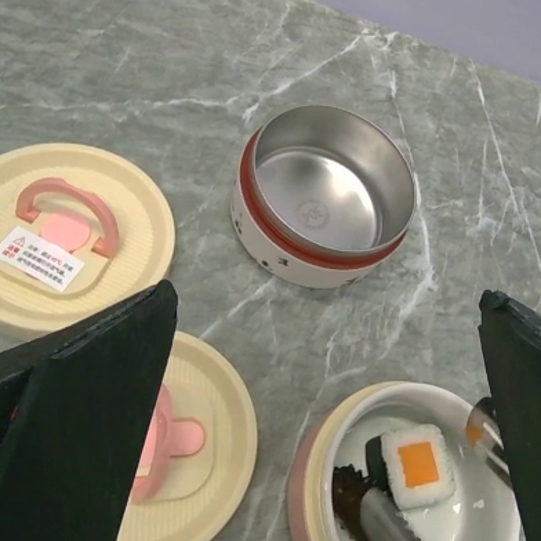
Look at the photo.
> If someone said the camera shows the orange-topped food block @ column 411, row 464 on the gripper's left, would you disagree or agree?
disagree
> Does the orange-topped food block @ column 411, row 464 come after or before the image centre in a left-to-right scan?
after
